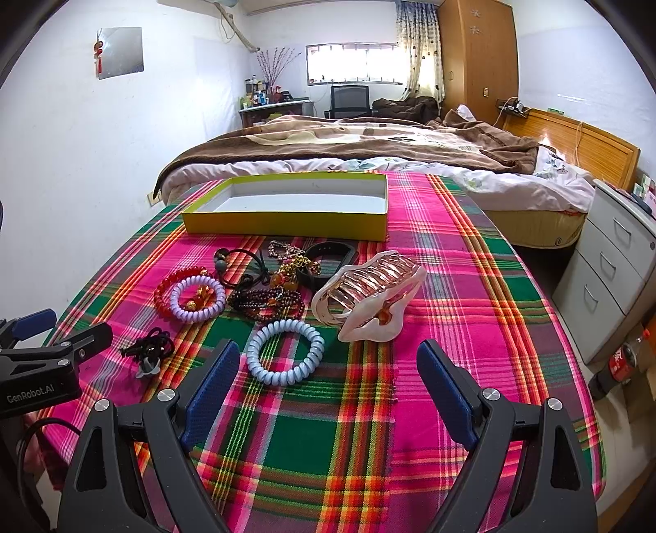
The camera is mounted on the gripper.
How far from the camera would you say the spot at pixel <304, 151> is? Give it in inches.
32.8 inches

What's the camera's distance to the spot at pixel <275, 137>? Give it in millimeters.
1017 millimeters

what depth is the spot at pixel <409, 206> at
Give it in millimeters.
352 millimeters

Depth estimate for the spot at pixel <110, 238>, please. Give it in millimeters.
1065 millimeters

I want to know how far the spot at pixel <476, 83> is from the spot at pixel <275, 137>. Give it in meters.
1.857 meters

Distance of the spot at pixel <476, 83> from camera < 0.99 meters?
no

